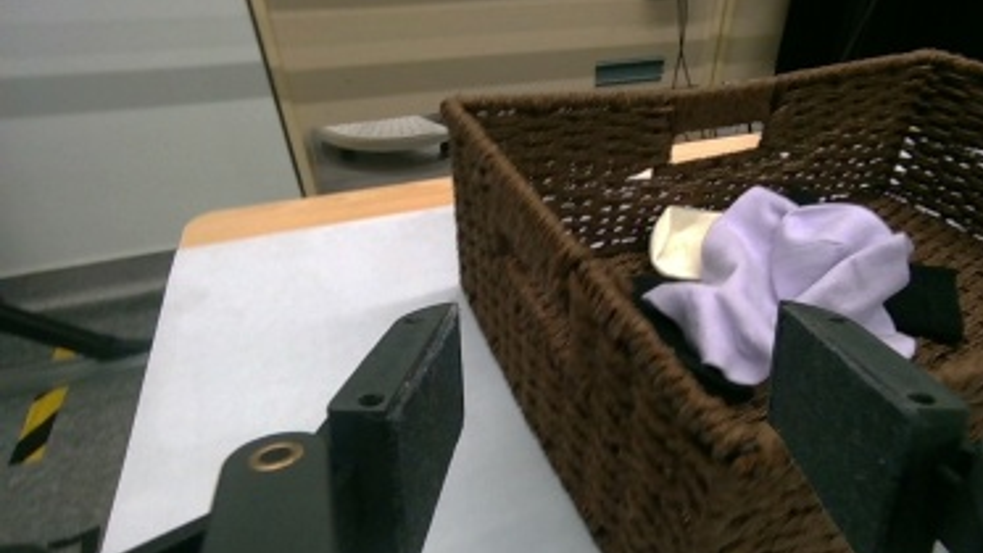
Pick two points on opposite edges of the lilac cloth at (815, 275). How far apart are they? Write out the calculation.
Real span ≈ 13.8 cm
Endpoints: (654, 305), (910, 258)
Apparent span = √((910 - 654)² + (305 - 258)²) = 260 px
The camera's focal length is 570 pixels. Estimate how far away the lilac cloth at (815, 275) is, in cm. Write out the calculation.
Depth = focal length × real span / apparent span = 570 × 13.8 / 260 = 30.3 cm
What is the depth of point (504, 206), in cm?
24.9
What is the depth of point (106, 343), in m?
0.960
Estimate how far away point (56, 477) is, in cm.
77.7
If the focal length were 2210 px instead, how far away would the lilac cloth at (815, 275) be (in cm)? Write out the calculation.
Depth = focal length × real span / apparent span = 2210 × 13.8 / 260 = 117.3 cm
